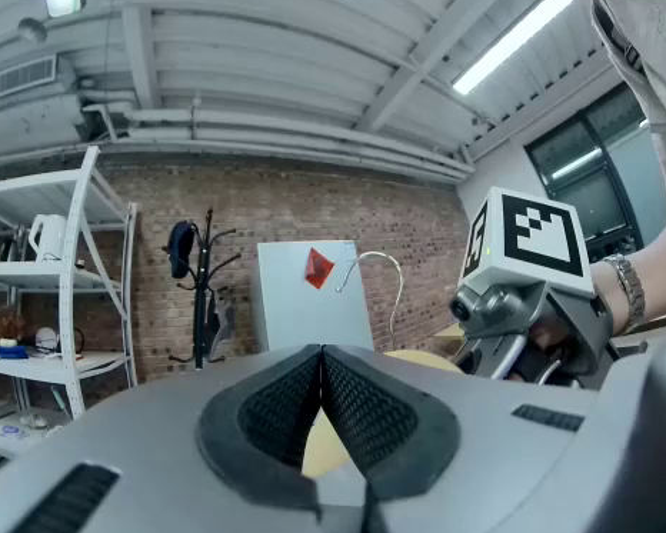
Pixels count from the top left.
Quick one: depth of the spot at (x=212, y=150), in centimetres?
143.8cm
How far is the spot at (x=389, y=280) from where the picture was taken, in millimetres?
1931mm
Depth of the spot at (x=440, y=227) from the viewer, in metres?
2.526m
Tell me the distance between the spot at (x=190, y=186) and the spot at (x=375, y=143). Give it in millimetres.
1589mm
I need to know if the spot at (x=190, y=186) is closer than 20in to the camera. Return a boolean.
false
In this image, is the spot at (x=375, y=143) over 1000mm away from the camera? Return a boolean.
true
